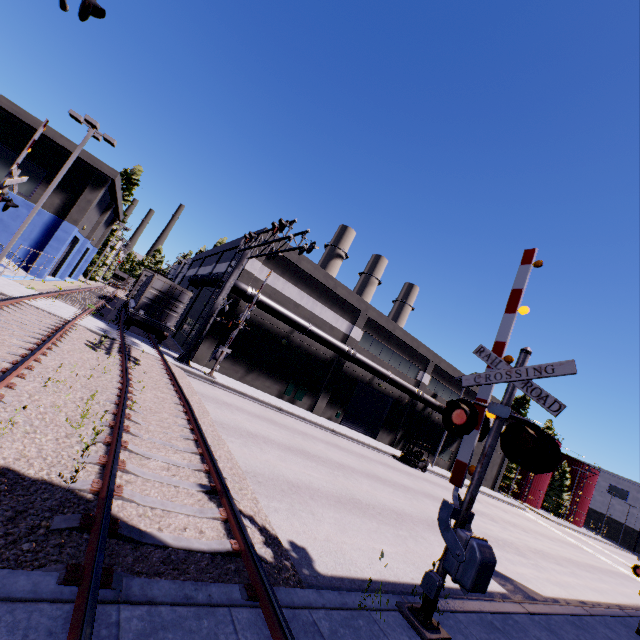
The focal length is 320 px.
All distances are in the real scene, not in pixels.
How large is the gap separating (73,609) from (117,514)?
5.59 feet

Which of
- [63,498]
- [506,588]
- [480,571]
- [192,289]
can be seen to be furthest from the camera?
[192,289]

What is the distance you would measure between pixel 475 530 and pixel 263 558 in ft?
49.9

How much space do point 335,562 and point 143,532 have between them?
402 cm

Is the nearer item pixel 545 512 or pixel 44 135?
pixel 44 135

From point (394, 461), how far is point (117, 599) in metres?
25.3

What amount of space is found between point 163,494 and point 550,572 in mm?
18649

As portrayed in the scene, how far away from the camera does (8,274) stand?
20.2 meters

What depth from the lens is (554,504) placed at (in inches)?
2443

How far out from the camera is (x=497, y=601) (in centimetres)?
784

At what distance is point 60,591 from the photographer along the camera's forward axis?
9.89 ft

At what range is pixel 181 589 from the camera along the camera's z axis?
12.1ft

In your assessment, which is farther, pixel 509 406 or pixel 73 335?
pixel 73 335

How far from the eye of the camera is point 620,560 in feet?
130

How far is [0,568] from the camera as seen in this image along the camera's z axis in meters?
3.08

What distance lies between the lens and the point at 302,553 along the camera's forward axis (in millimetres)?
6238

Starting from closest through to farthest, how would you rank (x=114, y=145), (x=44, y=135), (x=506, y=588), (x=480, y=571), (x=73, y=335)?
1. (x=480, y=571)
2. (x=506, y=588)
3. (x=73, y=335)
4. (x=114, y=145)
5. (x=44, y=135)

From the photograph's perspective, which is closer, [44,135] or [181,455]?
[181,455]

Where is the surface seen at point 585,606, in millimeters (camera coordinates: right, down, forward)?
(10008, 10800, 12062)

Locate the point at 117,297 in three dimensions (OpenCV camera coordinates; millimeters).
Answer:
(-31878, -3542, 50375)

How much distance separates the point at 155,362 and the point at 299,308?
12.3m

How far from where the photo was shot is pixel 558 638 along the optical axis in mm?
7566

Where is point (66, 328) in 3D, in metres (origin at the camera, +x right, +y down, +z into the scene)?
(-10.55, 0.35, 13.31)
